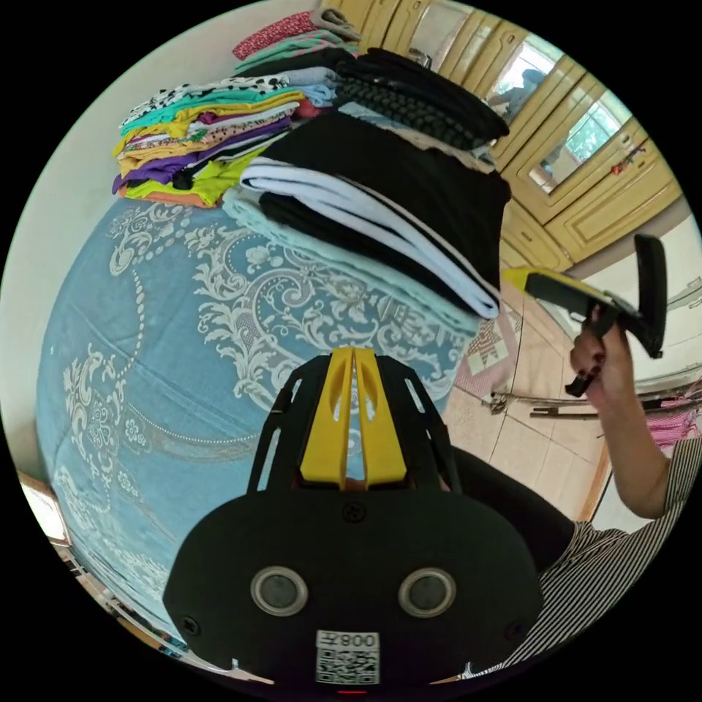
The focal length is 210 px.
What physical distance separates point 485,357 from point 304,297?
121.7 cm

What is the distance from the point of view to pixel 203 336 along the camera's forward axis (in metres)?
0.293

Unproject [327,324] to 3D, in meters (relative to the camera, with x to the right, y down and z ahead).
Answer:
(-0.042, -0.054, 0.328)

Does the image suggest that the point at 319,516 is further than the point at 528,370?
No

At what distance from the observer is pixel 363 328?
0.335m

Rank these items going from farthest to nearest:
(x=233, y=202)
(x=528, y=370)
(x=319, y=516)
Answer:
(x=528, y=370) → (x=233, y=202) → (x=319, y=516)

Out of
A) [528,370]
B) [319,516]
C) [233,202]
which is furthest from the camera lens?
[528,370]

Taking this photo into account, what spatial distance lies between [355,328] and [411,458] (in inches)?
11.05

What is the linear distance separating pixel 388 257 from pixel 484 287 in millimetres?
169

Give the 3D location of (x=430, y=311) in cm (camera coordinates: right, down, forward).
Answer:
(13.7, -8.1, 34.5)

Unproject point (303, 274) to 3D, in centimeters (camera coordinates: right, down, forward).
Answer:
(-8.6, -14.4, 33.5)

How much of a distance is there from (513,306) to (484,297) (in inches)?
56.68

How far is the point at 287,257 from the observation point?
13.18 inches

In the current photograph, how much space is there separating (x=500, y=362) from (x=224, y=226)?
1517mm

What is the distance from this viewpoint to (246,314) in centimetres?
31.0

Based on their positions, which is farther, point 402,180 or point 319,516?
point 402,180

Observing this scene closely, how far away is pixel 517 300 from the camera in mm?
1290

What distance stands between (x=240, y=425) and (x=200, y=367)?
0.118 metres

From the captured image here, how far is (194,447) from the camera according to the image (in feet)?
0.864

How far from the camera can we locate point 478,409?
1096mm

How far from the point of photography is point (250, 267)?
32.2 centimetres

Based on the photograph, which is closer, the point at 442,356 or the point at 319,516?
the point at 319,516

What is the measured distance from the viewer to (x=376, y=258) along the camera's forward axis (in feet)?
0.959
